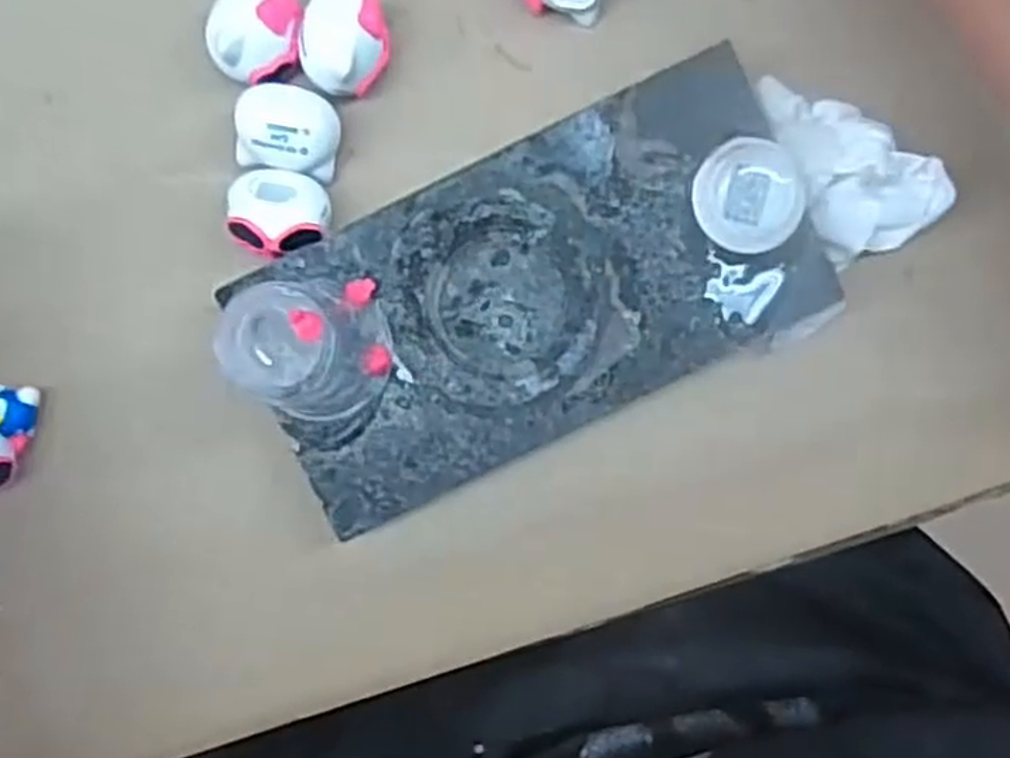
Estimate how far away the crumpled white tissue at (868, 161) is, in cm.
25.1
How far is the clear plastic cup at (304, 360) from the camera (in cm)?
22.5
